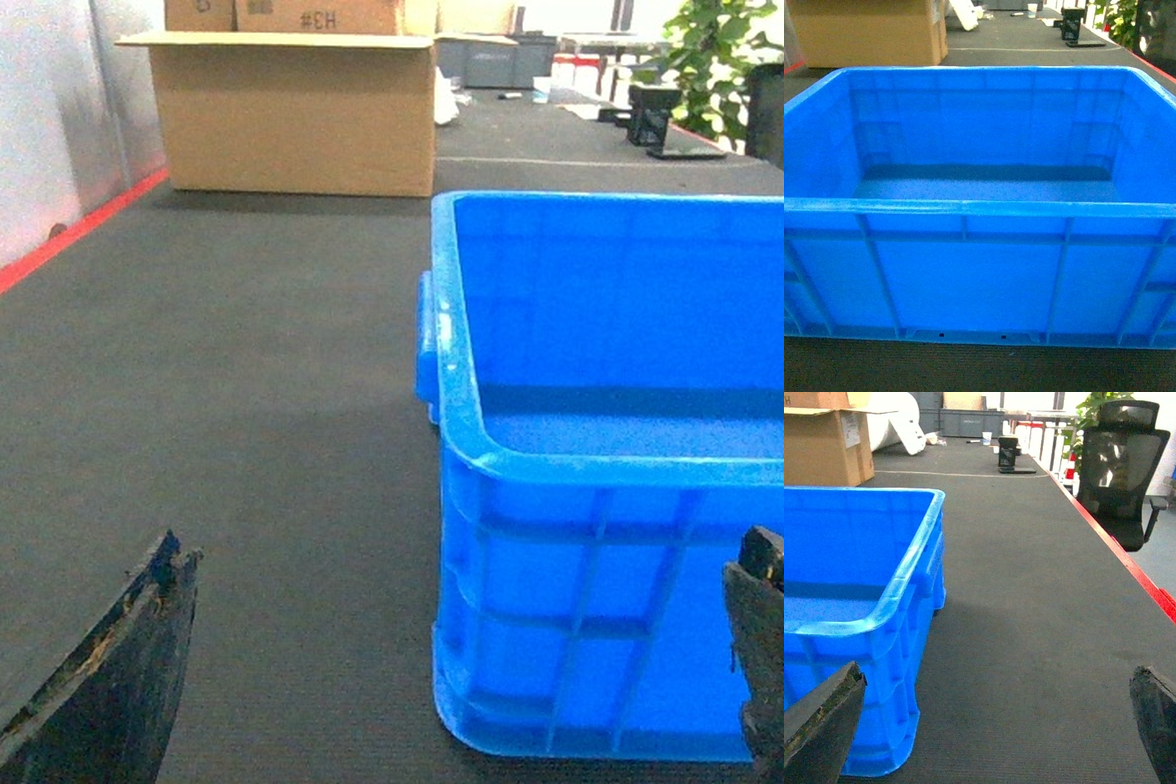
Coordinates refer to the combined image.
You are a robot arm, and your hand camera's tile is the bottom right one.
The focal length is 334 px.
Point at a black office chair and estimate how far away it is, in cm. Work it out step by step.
Location: (1123, 463)
Edge pixels: (1079, 466), (1152, 478)
Span in the image = √((1152 - 1079)² + (478 - 466)²) = 74 px
Actual span ≈ 42.8 cm
Distance from the camera = focal length × actual span / span in the image = 334 × 42.8 / 74 = 193.2 cm
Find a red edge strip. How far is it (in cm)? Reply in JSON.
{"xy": [1172, 616], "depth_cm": 52.5}
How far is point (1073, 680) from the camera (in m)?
0.399
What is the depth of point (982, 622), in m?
0.499
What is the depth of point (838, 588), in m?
0.539
